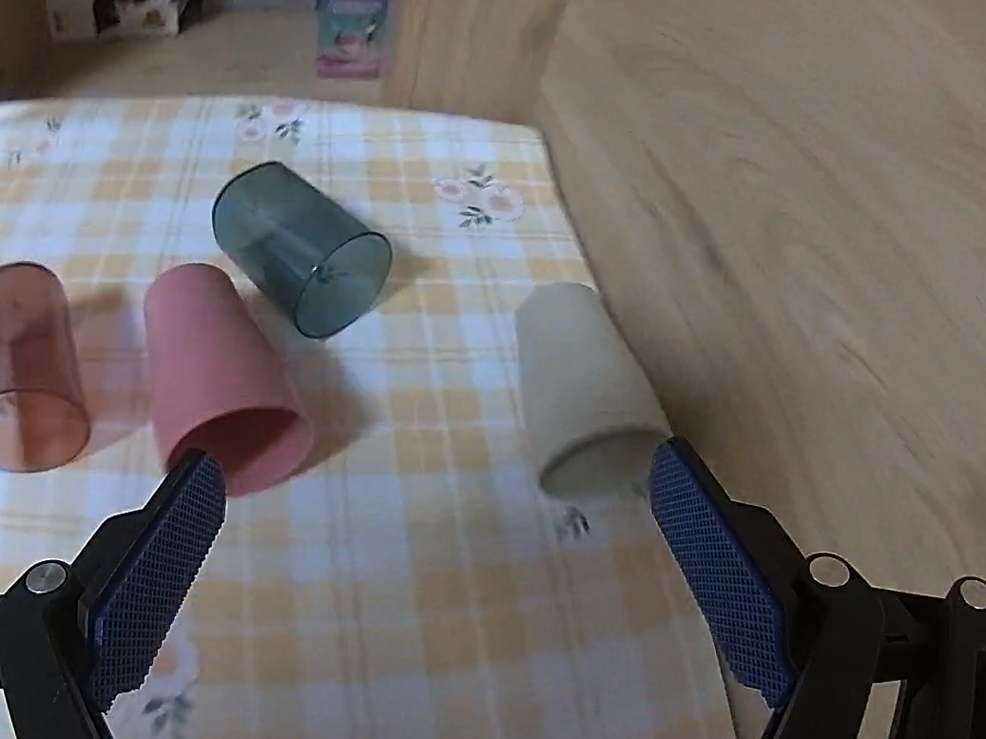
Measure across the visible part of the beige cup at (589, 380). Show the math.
Actual span: about 12.1 cm
Edges: (572, 282), (610, 498)
Apparent span = sqrt((610 - 572)^2 + (498 - 282)^2) = 219 px
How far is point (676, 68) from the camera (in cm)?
30.0
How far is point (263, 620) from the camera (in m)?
0.229
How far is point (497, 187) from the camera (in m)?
0.453
